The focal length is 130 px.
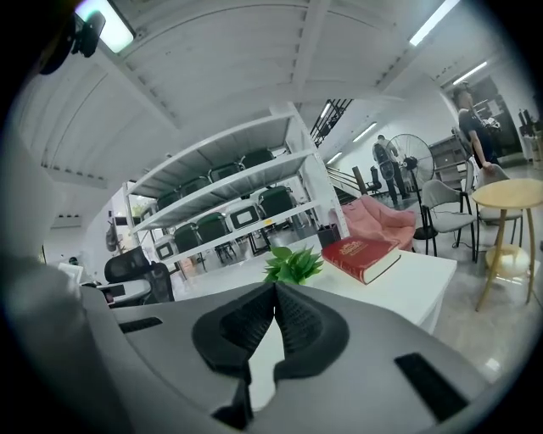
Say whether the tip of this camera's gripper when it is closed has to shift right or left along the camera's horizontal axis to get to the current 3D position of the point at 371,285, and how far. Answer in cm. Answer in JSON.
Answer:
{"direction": "right", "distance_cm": 27.8}

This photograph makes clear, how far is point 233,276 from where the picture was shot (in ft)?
3.86

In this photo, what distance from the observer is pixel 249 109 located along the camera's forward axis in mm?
1564

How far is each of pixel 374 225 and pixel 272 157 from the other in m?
1.42

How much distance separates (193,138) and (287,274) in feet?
7.76

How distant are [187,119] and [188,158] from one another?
105.6 centimetres

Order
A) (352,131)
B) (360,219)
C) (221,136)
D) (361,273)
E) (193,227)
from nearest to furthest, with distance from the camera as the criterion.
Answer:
(361,273) < (221,136) < (193,227) < (360,219) < (352,131)

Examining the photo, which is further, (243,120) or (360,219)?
(243,120)

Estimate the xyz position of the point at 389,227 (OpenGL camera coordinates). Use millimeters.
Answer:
(1371, -103, -1226)

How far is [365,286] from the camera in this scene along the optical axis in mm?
294

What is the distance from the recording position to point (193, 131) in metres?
1.51

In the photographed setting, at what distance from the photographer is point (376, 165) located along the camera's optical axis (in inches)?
143.59

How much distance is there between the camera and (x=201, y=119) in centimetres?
146.6

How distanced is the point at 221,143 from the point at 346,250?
1301 millimetres

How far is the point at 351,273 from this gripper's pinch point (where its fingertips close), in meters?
0.36

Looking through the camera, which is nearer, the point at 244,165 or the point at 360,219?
the point at 244,165

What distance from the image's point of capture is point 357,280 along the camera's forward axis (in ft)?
1.09

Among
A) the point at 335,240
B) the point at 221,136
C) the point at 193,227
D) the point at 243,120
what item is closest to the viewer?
the point at 335,240

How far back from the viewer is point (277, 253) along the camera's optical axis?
34.6 centimetres

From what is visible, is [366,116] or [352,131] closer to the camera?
[366,116]

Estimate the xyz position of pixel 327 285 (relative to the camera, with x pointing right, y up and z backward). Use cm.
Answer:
(18.0, -22.1, -38.2)

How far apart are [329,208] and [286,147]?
96.6 cm

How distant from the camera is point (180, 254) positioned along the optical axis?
0.94 meters

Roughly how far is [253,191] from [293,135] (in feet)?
2.88

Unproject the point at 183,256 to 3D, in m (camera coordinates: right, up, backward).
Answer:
(-0.773, -0.321, -0.943)

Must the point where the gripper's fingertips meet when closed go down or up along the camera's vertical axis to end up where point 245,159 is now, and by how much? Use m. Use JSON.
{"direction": "up", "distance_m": 0.586}

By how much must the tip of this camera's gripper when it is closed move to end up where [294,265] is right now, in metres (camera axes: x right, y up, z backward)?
(0.061, -0.069, -0.215)
